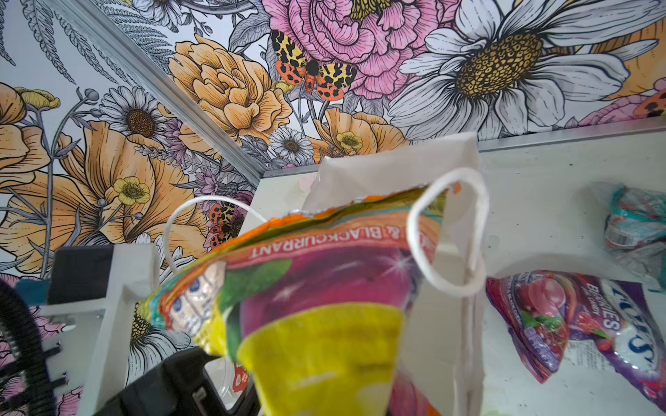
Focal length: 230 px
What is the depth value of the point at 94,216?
It's 45 cm away.
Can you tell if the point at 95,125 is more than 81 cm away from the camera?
No
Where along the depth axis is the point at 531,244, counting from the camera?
Roughly 34 cm.
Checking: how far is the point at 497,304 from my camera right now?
I'd say 30 cm.
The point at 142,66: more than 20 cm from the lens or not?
Yes
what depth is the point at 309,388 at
6 cm from the camera.
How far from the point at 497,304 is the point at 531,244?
I get 11 cm.
